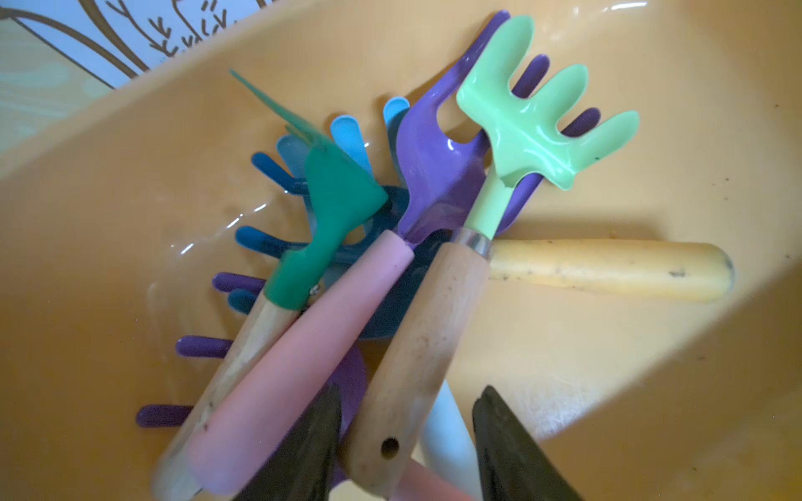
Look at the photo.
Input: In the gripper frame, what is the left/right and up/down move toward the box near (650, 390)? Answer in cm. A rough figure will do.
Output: It's 12 cm right and 3 cm down.
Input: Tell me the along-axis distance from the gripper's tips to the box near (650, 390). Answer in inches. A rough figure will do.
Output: Around 1 in forward.
